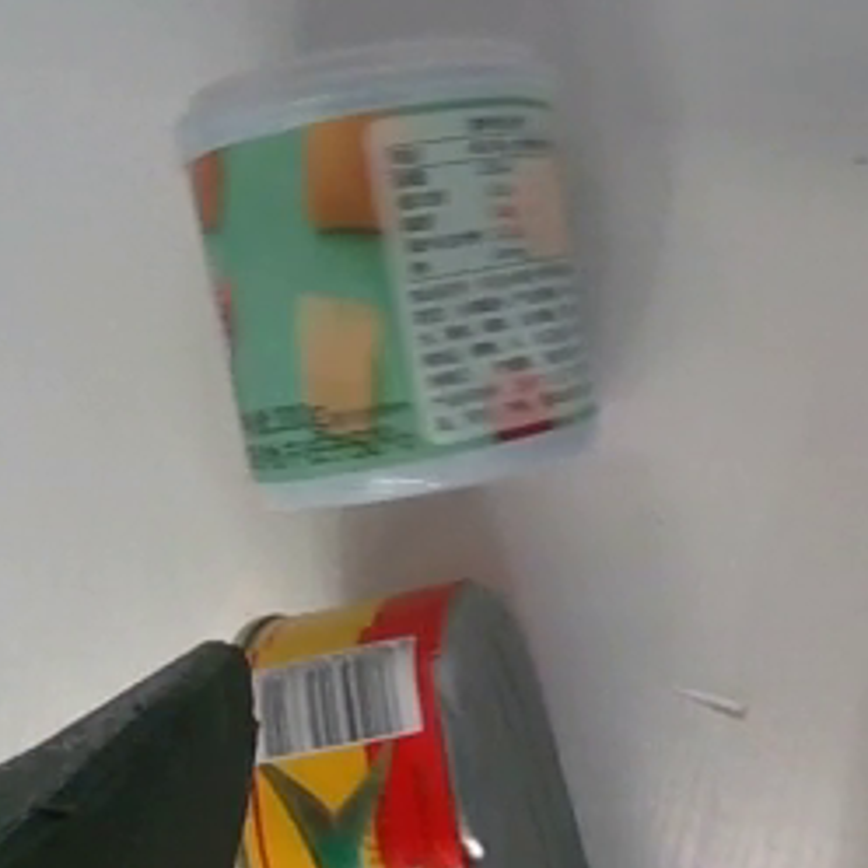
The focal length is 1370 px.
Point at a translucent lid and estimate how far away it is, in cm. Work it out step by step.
Pixel: (390, 75)
Edges: (182, 119), (534, 56)
Apparent size = sqrt((534 - 182)^2 + (119 - 56)^2) = 358 px
Actual size ≈ 6.0 cm
Depth = focal length * actual size / apparent size = 1370 * 6.0 / 358 = 23.0 cm
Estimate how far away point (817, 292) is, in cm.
27.3
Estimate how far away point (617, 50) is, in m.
0.27
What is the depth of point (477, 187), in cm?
22.4
